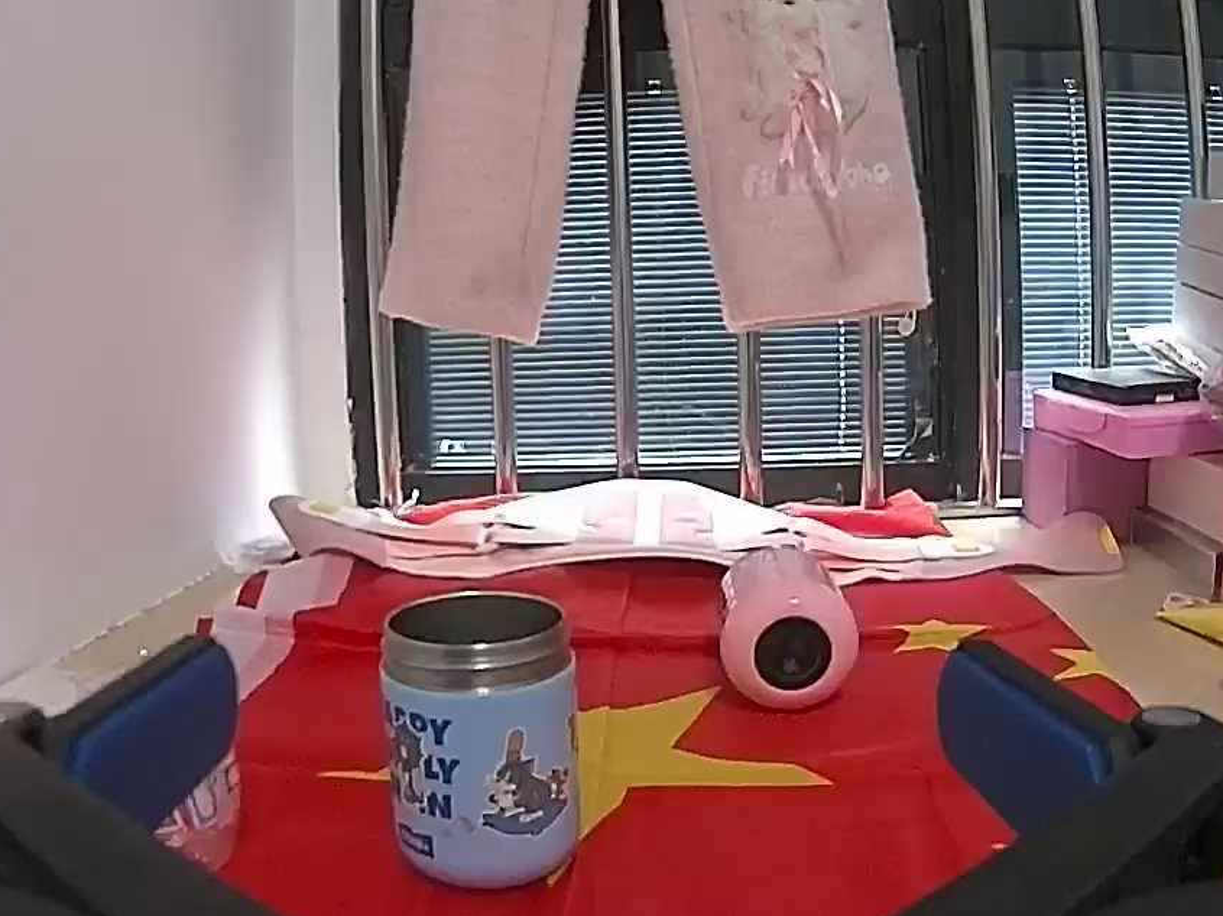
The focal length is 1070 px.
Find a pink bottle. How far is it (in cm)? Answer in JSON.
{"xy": [791, 630], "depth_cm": 60.1}
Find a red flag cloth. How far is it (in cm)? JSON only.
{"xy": [727, 814], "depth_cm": 47.6}
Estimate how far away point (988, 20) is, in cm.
111.9
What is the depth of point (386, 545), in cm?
95.1
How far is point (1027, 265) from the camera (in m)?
1.16
